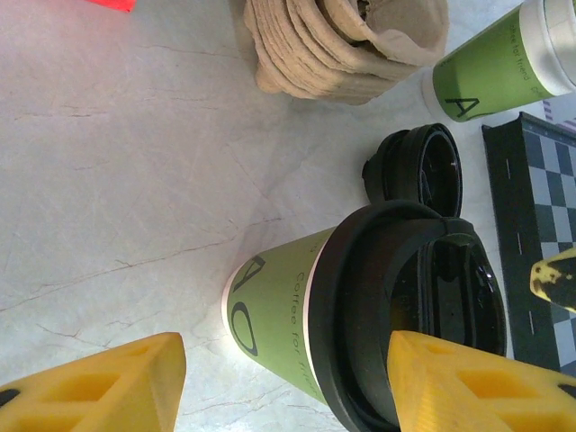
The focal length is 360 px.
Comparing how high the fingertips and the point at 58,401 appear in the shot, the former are higher.
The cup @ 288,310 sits 0.034 m from the gripper's fingertips.
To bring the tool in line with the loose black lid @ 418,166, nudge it right.
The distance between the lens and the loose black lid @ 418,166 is 0.235 m.
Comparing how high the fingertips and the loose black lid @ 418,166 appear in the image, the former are lower.
